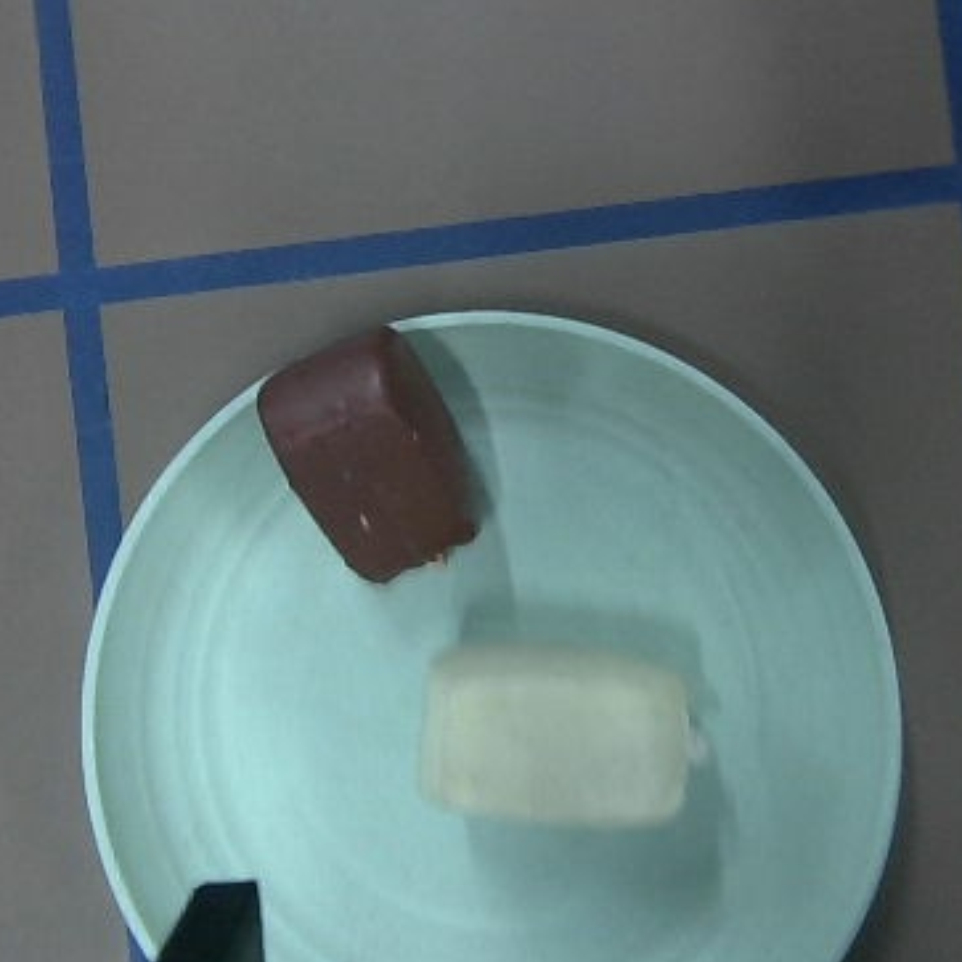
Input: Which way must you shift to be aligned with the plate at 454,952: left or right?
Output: My answer: left.
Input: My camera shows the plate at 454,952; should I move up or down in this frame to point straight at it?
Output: The gripper should go down.
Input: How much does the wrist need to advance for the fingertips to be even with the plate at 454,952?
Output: Estimated 14.9 cm.
